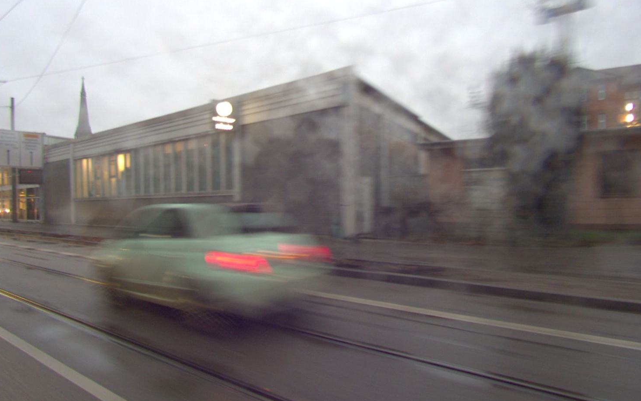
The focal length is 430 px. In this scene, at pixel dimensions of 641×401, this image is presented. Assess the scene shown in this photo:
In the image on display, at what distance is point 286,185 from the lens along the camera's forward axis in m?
17.1

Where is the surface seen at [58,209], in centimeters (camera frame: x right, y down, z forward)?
(-1945, 64, 3143)

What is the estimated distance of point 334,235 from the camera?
16.4ft

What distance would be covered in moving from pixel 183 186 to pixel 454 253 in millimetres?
14242

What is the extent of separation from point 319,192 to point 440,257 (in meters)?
6.38

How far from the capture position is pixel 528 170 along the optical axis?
12418mm

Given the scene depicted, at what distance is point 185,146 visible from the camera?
21519 mm

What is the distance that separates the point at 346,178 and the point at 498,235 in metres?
5.14

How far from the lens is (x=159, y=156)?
22.8m

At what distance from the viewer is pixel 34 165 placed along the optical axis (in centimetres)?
3169

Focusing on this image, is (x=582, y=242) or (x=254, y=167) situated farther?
(x=254, y=167)

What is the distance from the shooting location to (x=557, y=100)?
12299 mm

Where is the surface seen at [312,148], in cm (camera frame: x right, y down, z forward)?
(-30, -190, 1623)

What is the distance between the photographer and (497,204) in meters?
12.4

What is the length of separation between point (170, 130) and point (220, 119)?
5.51 meters

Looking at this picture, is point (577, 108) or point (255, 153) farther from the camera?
point (255, 153)

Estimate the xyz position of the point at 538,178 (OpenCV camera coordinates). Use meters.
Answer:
(5.98, -0.59, 12.21)

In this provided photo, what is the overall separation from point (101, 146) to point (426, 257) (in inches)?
936

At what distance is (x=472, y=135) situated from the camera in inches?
530

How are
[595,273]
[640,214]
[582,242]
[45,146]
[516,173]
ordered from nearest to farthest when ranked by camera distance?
1. [595,273]
2. [582,242]
3. [516,173]
4. [640,214]
5. [45,146]

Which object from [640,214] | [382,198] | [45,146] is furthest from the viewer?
[45,146]

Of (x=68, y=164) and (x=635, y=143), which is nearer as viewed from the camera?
(x=635, y=143)

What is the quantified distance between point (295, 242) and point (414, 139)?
63.2ft
